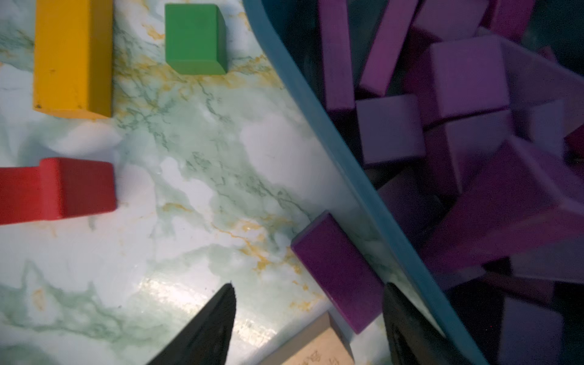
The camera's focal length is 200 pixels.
If this camera image were flipped horizontally once, which side of the green cube at pixel column 193, row 22 would the yellow bar at pixel column 71, row 84 be on: left or right? Right.
If the green cube at pixel column 193, row 22 were moved halfway toward the yellow bar at pixel column 71, row 84, would it then be left of the yellow bar at pixel column 71, row 84 in the camera's view? No.
